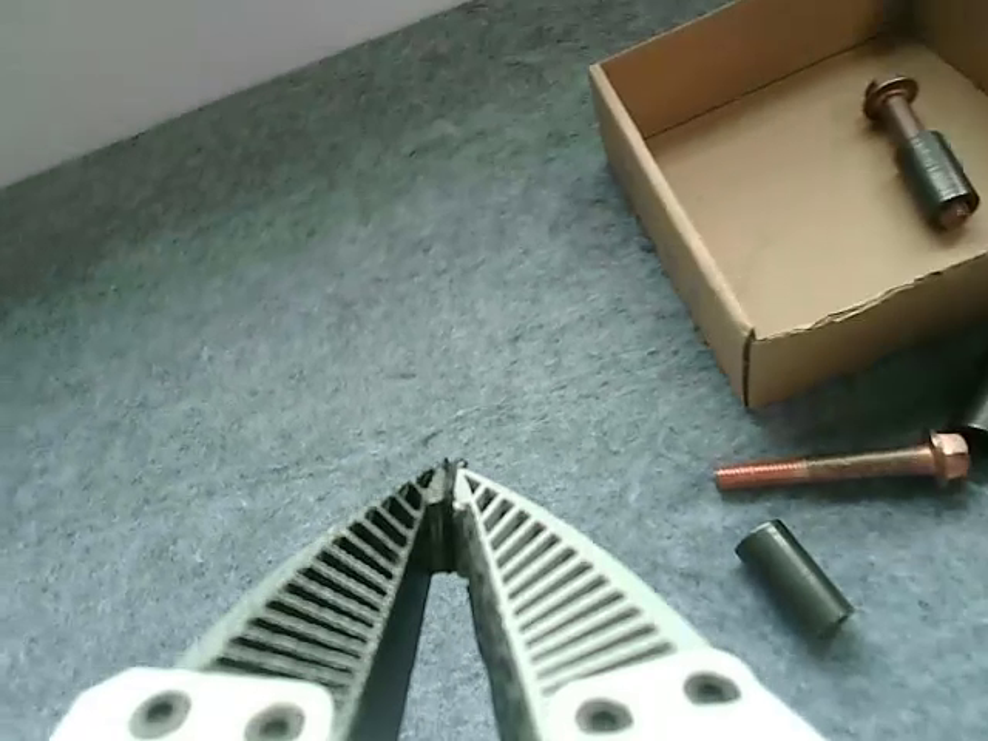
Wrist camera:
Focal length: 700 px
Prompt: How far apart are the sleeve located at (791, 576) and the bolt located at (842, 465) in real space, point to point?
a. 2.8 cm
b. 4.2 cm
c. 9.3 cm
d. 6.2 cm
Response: b

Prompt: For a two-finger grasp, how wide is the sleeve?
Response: 1.6 cm

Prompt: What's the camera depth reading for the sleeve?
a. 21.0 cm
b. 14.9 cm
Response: a

